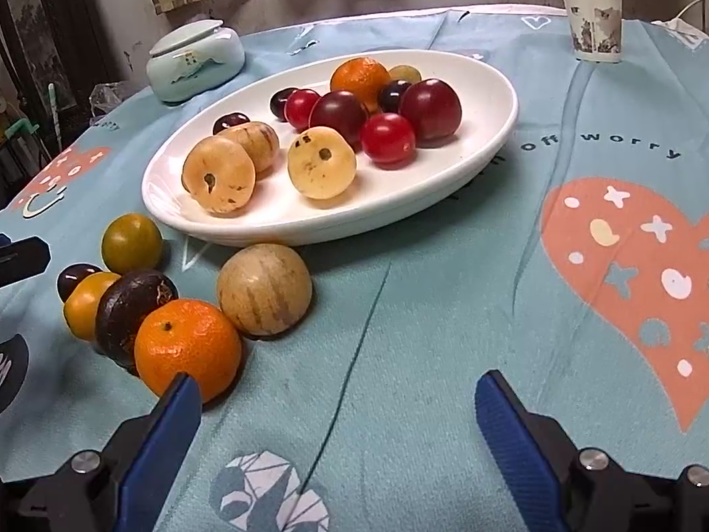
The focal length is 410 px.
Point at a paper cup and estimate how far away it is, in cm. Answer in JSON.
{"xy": [591, 21], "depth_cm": 29.4}
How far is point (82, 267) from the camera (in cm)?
20.3
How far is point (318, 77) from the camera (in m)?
0.347
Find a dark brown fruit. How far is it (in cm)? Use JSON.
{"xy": [133, 310], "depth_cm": 15.9}
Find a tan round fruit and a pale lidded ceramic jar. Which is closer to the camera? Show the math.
Tan round fruit: pixel (265, 288), depth ≈ 16.1 cm
Pale lidded ceramic jar: pixel (195, 58), depth ≈ 43.6 cm
Comparison: 16.1 < 43.6
Answer: tan round fruit
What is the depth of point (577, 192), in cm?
19.1
